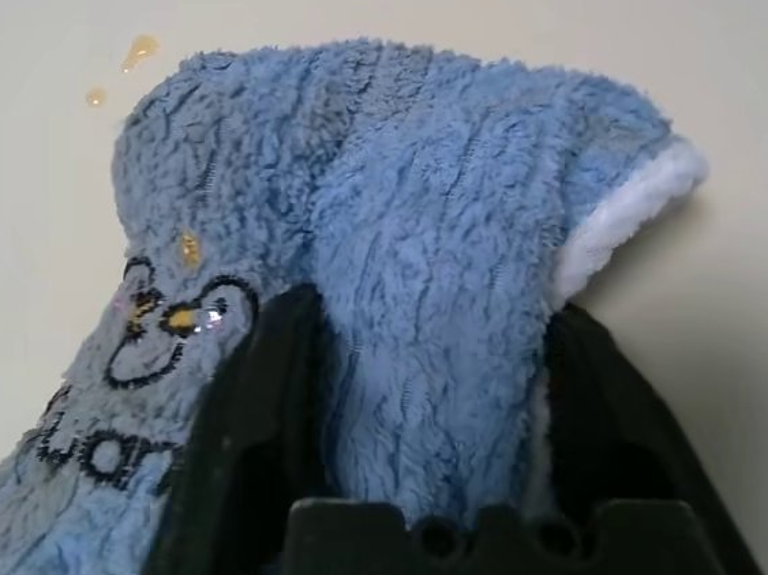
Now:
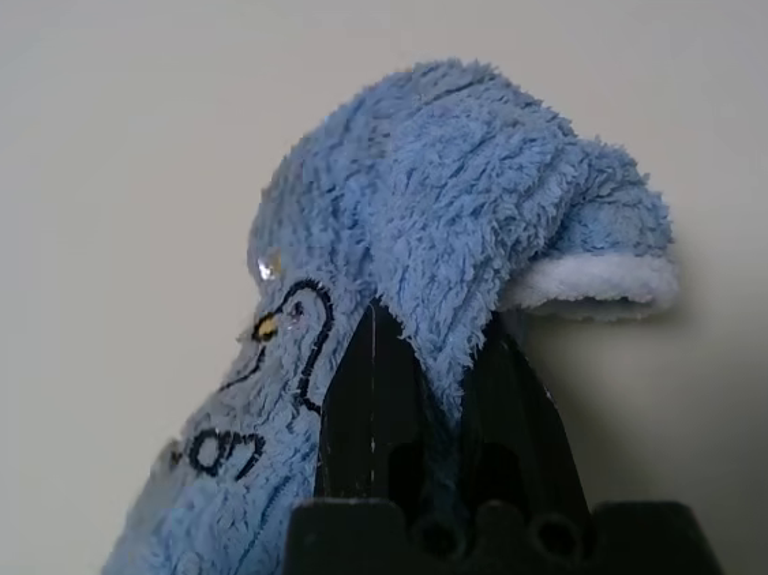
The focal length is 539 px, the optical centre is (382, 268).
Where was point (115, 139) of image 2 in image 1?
out of view
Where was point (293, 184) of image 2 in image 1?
moved
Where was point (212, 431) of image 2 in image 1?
on the gripper
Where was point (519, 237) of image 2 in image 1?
moved
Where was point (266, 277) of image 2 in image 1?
moved
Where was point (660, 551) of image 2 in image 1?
on the gripper
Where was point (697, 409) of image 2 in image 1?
out of view
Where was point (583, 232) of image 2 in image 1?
moved
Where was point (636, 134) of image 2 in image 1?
out of view
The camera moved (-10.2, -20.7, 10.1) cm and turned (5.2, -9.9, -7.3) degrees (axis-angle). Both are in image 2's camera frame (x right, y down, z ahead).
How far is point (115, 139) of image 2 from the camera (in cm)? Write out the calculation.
Match in image 1: out of view, so can't triangulate
Estimated depth ≈ 21.0 cm
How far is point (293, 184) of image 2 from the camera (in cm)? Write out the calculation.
Match in image 1: it moved, so can't triangulate
Estimated depth ≈ 12.7 cm
